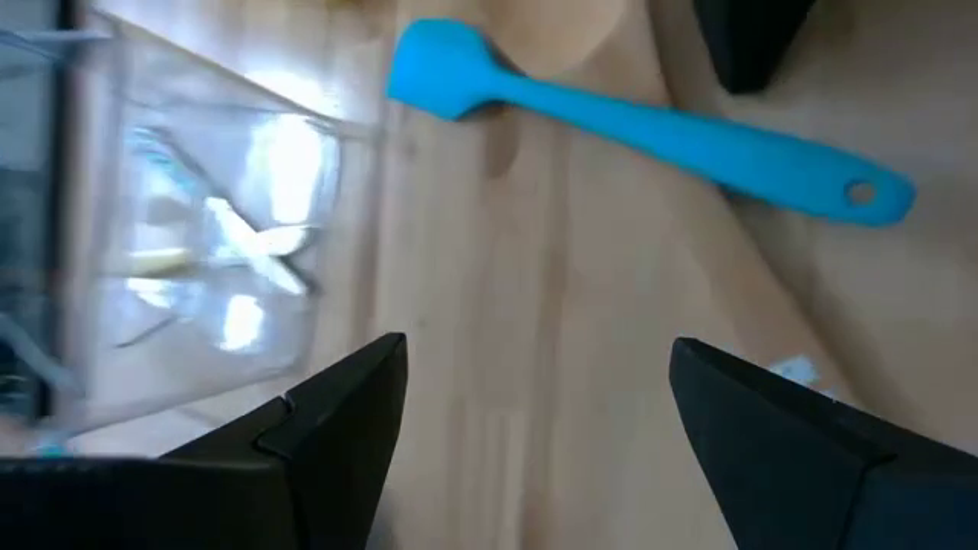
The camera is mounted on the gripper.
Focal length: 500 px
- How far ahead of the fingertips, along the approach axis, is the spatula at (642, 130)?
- 7.7 centimeters.
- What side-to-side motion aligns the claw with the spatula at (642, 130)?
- Right: 4.0 centimeters.
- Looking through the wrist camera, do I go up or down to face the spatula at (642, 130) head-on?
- Up.
